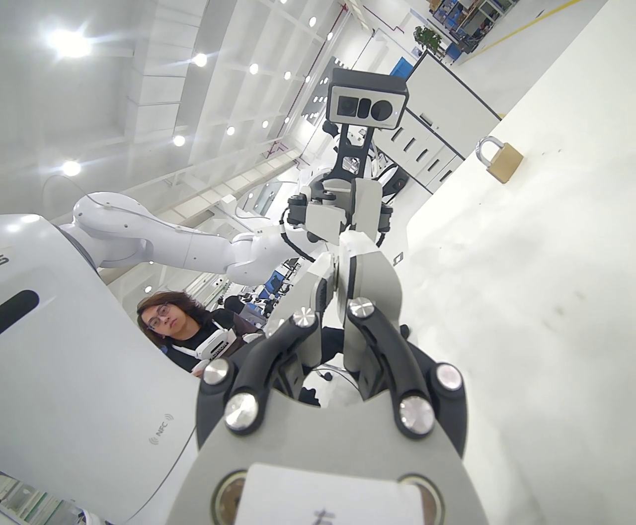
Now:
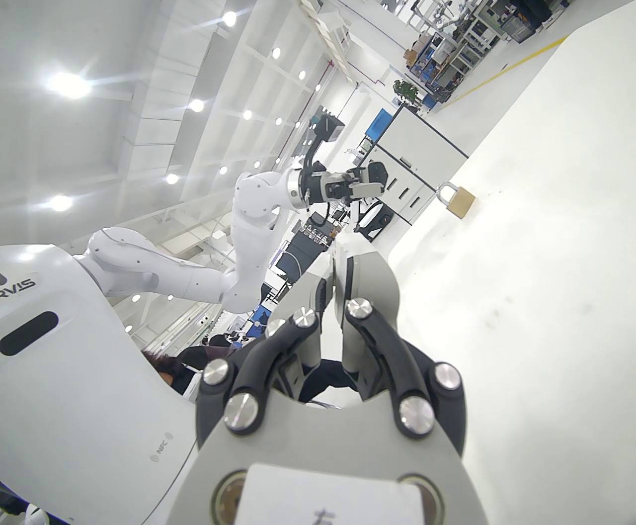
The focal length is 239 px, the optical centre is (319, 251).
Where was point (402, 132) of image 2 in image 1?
[423, 86]
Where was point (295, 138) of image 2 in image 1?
[305, 95]
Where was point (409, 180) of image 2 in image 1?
[429, 140]
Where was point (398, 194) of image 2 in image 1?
[416, 155]
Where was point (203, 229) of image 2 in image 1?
[213, 193]
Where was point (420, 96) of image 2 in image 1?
[443, 45]
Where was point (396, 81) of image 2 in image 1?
[417, 28]
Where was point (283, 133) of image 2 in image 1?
[292, 89]
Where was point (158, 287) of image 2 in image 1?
[154, 256]
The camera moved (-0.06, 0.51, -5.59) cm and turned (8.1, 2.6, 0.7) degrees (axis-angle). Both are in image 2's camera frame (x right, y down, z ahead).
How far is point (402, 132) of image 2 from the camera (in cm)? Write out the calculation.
Same point in image 1: (423, 86)
Lens distortion: small
Without the rotation = (423, 86) rotated by (-8.1, -2.6, -0.7) degrees = (401, 133)
Shift in x = 401 − 402 = -1 px, too small to triangulate
Depth ≈ 203.6 cm
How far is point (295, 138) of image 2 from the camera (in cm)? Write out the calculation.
Same point in image 1: (305, 95)
Lens distortion: small
Without the rotation = (305, 95) rotated by (-8.1, -2.6, -0.7) degrees = (294, 139)
Shift in x = 294 − 295 = -1 px, too small to triangulate
Depth ≈ 588.6 cm
